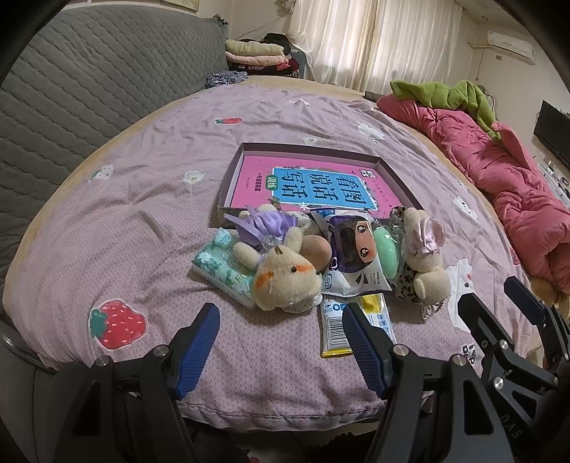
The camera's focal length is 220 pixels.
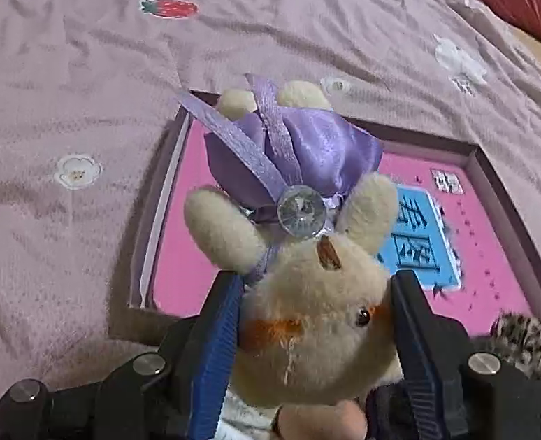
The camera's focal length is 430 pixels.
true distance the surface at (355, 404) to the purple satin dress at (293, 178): 14cm
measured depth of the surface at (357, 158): 13cm
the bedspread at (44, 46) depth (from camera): 39cm
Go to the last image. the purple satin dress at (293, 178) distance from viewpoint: 12cm
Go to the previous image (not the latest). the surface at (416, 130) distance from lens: 83cm
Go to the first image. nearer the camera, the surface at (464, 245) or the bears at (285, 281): the bears at (285, 281)
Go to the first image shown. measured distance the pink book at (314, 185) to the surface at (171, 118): 52cm
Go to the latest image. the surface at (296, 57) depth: 48cm
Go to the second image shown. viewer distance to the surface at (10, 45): 37cm
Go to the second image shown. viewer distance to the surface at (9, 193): 28cm
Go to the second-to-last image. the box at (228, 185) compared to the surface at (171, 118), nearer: the box at (228, 185)
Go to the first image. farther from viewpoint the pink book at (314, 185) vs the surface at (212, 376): the pink book at (314, 185)
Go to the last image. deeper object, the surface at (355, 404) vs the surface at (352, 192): the surface at (355, 404)
